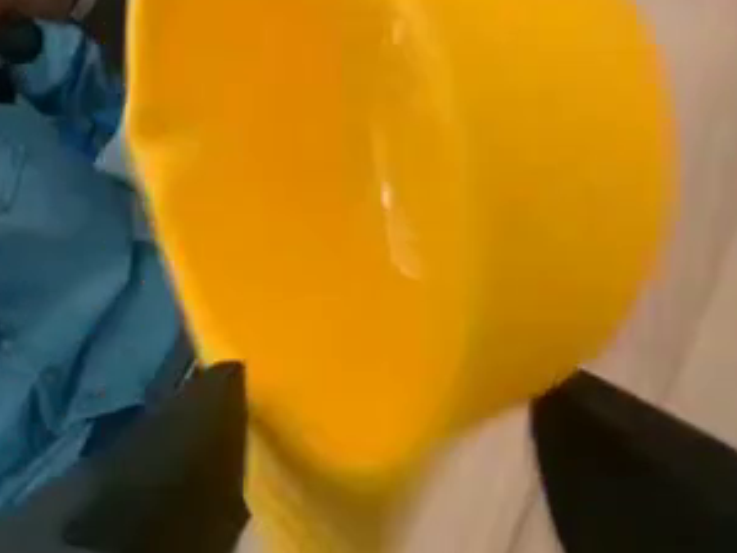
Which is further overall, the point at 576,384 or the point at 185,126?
the point at 185,126

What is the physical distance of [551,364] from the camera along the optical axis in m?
0.082

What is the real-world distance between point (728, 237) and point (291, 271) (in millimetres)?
156

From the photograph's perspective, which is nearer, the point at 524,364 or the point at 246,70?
the point at 524,364

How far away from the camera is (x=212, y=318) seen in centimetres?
11.8

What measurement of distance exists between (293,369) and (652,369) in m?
0.141

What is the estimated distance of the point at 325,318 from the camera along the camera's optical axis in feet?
0.383

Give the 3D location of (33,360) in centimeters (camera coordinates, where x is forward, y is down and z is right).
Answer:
(69.8, 7.6, -30.5)

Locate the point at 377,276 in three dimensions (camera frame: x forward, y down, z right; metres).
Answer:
(0.119, 0.000, 0.001)

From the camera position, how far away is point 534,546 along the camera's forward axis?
217 mm

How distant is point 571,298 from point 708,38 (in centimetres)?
24.1

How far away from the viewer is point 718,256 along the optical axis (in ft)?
0.747

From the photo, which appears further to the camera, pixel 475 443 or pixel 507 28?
pixel 475 443

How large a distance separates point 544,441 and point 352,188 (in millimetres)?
47

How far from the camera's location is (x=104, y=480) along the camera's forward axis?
6.8 centimetres

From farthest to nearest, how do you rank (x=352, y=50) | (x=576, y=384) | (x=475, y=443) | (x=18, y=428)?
(x=18, y=428)
(x=475, y=443)
(x=352, y=50)
(x=576, y=384)

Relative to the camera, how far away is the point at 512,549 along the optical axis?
221 millimetres

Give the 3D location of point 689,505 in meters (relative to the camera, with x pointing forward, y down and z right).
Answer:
(0.070, 0.019, 0.027)

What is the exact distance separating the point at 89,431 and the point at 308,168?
26.51 inches

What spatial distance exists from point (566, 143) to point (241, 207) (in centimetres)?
6.2

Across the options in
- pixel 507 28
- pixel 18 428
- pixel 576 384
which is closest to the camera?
pixel 507 28

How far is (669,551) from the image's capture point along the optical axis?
2.87 inches

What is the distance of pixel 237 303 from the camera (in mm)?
119
